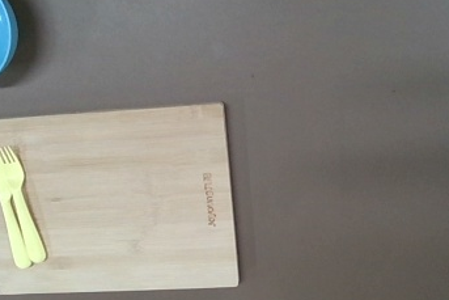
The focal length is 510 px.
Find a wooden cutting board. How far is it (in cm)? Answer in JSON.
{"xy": [128, 193], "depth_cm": 63.8}
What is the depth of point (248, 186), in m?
0.64
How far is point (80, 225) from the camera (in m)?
0.65
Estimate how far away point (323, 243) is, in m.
0.65
